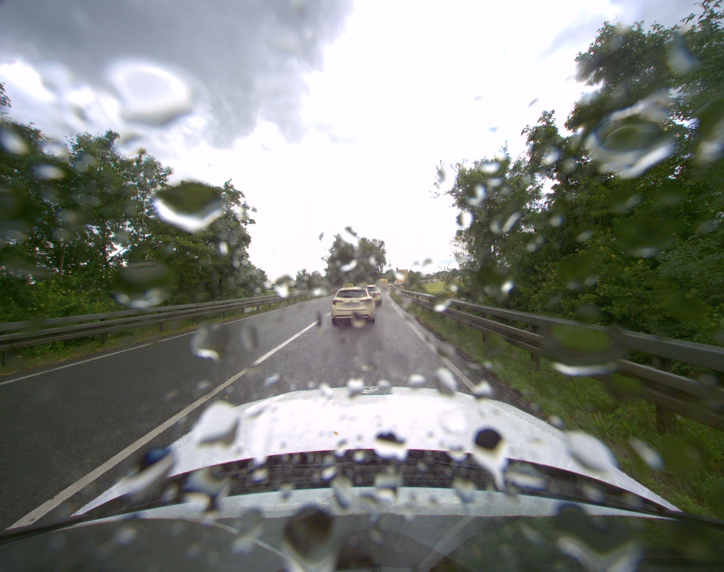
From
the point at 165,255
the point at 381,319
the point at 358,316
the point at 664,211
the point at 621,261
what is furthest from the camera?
the point at 165,255

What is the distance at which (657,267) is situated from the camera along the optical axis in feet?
11.9

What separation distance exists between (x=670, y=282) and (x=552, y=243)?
353 cm

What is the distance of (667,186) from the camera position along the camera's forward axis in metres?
5.48

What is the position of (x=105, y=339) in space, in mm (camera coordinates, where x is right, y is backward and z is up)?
(-7336, -7587, -1523)

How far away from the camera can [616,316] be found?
5114 mm

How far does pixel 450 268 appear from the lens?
14.3 metres

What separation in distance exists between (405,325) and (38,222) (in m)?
13.2

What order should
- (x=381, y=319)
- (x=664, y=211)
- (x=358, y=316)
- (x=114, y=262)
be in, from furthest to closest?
(x=114, y=262) > (x=381, y=319) > (x=358, y=316) > (x=664, y=211)

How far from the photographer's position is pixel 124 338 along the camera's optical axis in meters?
8.89

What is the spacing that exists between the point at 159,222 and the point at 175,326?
5995 millimetres

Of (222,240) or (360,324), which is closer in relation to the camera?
(360,324)

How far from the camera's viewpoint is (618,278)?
18.8 feet

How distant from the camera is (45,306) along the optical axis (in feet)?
25.8

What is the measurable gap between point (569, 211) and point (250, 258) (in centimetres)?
1818

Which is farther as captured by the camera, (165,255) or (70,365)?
(165,255)

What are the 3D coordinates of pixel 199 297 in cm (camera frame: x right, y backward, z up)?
(-967, -1567, -73)

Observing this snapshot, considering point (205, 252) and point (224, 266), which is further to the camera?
point (224, 266)

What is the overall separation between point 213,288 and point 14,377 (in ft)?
45.7

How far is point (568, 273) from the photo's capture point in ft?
22.2

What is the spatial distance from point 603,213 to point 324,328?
8.42m

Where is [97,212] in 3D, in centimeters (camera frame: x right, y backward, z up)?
(-984, -990, 259)

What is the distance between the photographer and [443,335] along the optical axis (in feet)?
24.3
